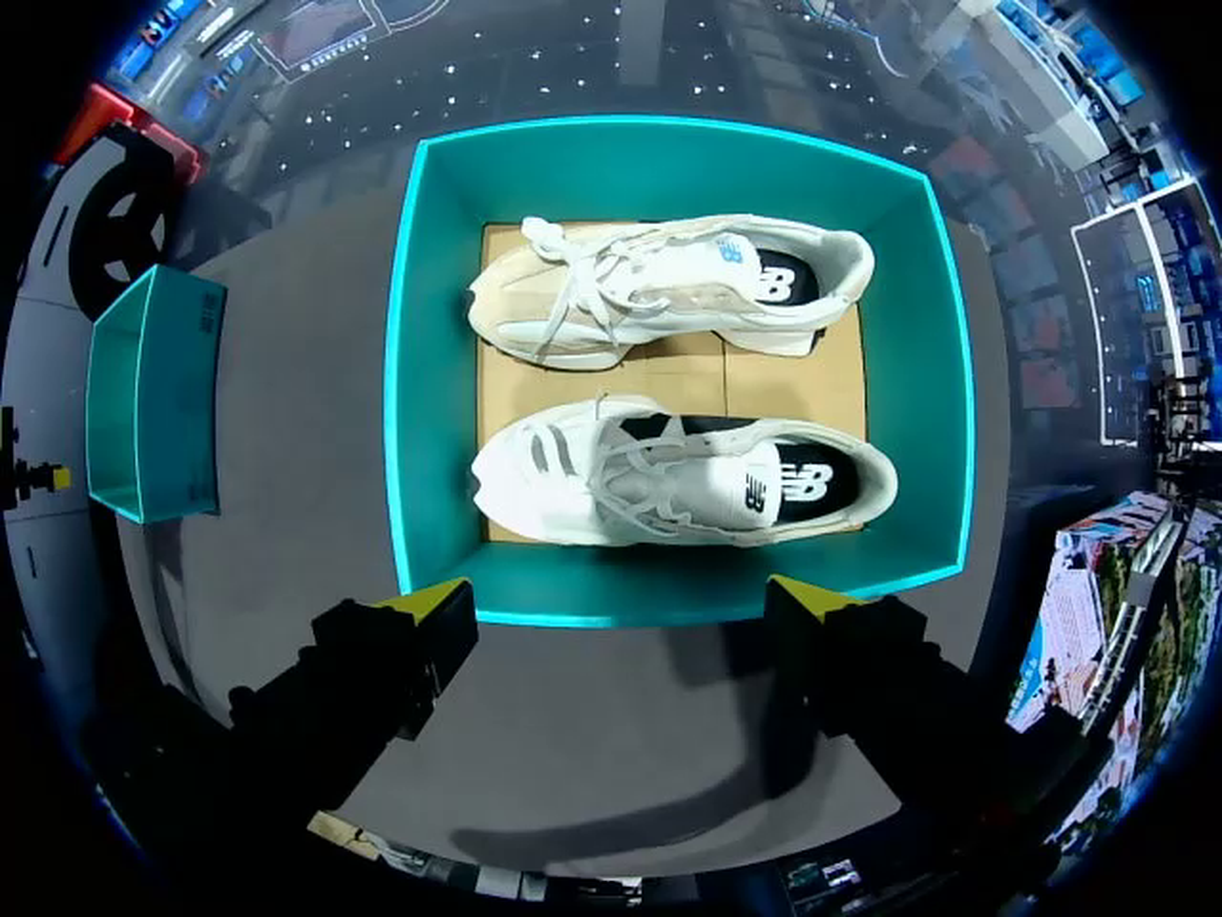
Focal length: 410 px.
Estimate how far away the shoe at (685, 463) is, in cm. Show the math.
Physical size: about 7.9 cm
Endpoints: (684, 544), (686, 416)
Size in the image = sqrt((686 - 684)^2 + (544 - 416)^2) = 128 px
Depth = focal length * physical size / size in the image = 410 * 7.9 / 128 = 25.3 cm
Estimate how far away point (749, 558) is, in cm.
27.0
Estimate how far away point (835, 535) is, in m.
0.31
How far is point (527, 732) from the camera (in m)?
0.34
